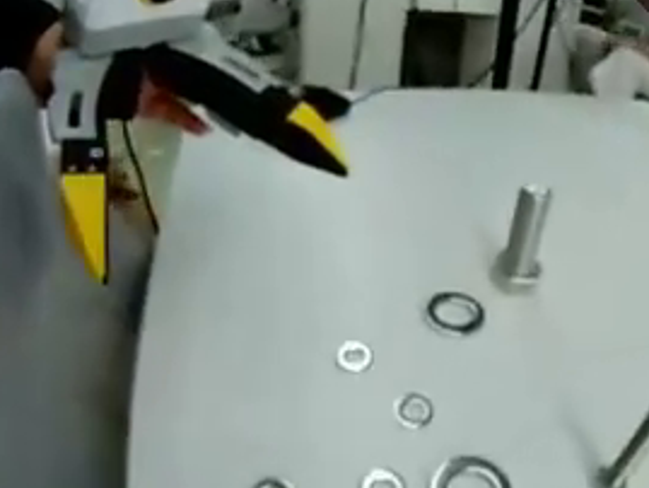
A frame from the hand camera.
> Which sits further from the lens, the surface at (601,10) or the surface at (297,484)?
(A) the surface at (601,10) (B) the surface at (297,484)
A
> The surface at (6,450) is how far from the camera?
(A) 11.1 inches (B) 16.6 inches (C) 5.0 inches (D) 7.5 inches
D
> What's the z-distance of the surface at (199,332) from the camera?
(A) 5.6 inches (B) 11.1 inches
B
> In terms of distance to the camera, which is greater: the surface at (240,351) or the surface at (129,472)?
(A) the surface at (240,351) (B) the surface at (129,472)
A
